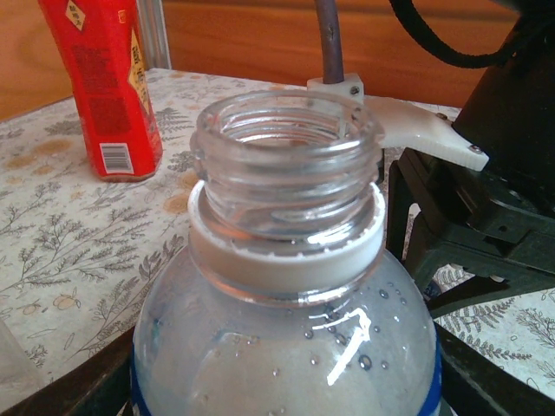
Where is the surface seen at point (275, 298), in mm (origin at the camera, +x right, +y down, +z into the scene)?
(-1, 19, 72)

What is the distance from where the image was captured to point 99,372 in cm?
6.7

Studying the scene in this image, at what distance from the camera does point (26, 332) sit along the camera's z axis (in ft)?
0.636

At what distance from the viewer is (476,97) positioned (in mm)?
145

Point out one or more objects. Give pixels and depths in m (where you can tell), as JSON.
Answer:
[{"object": "short clear bottle", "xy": [286, 259]}, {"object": "red bottle", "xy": [101, 87], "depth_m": 0.276}]

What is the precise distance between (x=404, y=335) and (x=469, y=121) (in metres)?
0.112

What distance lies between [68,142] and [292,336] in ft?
1.415

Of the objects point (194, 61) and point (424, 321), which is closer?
point (424, 321)

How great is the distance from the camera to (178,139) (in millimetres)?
414

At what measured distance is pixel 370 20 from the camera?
55.5 centimetres

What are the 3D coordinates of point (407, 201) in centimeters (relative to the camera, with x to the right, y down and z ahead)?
(7.5, -0.3, 19.6)

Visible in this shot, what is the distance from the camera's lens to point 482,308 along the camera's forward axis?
216 millimetres

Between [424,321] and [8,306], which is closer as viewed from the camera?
[424,321]

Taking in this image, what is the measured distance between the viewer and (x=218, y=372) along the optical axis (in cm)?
6.4

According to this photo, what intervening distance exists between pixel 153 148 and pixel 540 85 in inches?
11.87

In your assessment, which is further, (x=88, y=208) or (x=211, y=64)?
(x=211, y=64)

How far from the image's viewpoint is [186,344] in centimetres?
6.9
